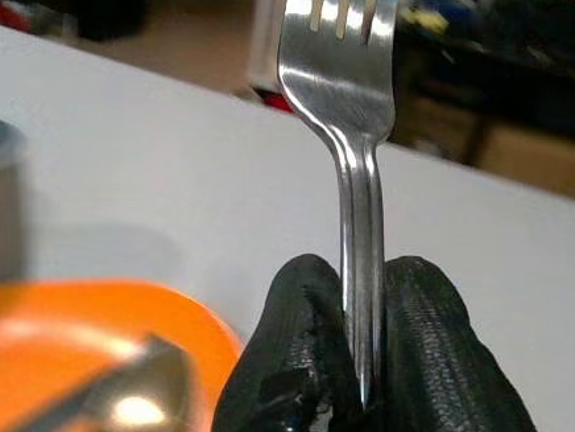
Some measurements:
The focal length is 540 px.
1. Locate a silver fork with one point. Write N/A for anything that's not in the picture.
(347, 48)
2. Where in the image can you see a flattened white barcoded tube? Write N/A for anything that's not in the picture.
N/A
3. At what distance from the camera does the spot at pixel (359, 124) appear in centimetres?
11.6 cm
